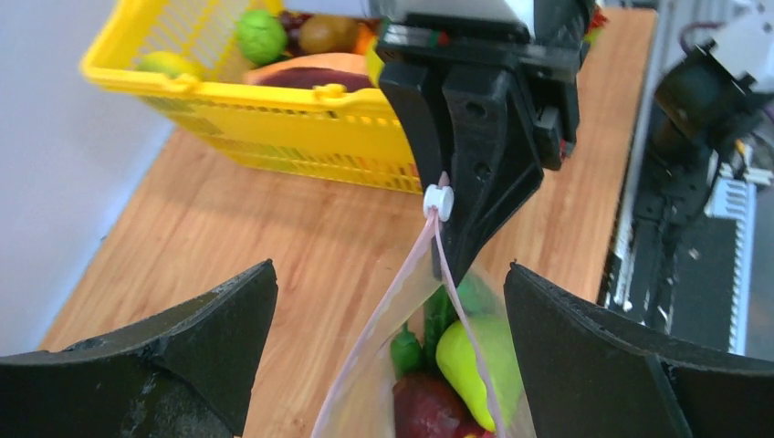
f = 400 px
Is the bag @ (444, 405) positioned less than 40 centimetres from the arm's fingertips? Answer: yes
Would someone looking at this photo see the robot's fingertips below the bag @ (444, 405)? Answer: no
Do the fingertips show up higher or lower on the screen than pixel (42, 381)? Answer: higher
